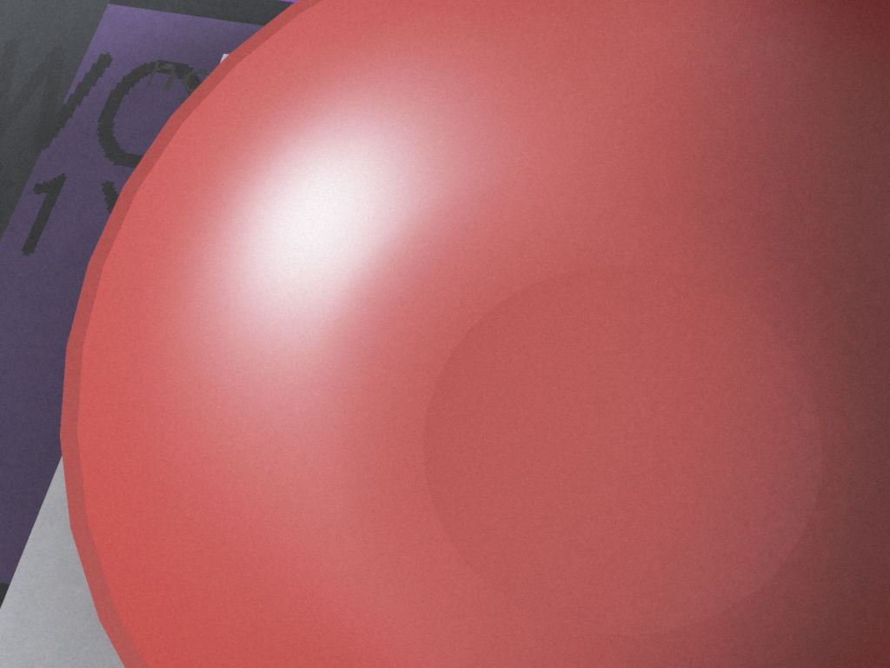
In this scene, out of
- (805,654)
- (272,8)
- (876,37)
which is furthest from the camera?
(272,8)

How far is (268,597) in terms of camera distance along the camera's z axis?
0.243m

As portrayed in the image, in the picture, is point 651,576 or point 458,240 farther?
point 458,240

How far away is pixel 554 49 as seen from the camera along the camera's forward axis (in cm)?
28.2

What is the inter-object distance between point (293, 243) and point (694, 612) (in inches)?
4.25

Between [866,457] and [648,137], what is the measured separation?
3.17 inches

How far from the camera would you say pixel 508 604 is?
0.253m

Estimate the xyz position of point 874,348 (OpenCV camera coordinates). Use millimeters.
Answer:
(85, 3, 266)

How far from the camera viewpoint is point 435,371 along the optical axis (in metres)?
0.276

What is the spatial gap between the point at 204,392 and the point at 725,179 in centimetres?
11.7

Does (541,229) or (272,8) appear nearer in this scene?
(541,229)

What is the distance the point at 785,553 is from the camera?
0.252 m

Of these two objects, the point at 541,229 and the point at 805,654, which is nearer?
the point at 805,654

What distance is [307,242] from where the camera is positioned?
276 millimetres

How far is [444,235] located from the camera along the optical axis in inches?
11.25

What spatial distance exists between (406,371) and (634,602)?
0.066m

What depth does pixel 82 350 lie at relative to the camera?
23.4 centimetres

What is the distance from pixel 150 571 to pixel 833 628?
0.122 metres

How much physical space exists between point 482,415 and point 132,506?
7.4 centimetres

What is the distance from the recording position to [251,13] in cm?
33.0

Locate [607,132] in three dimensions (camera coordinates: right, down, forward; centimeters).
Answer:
(3.5, -4.3, 28.7)

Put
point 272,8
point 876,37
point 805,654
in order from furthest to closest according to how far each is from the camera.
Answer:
point 272,8 > point 876,37 > point 805,654

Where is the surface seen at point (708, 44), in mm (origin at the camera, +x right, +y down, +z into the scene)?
(55, -60, 277)
